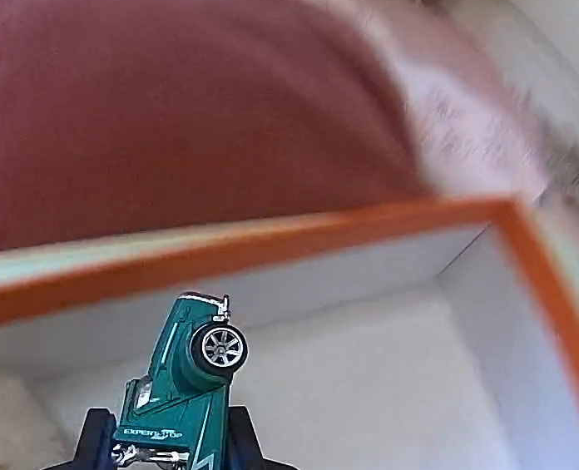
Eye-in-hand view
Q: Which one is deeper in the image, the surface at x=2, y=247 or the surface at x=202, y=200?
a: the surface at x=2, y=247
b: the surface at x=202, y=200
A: b
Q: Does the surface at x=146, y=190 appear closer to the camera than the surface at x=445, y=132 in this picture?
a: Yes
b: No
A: a
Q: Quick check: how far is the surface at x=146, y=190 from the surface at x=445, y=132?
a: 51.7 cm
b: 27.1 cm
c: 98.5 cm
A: b
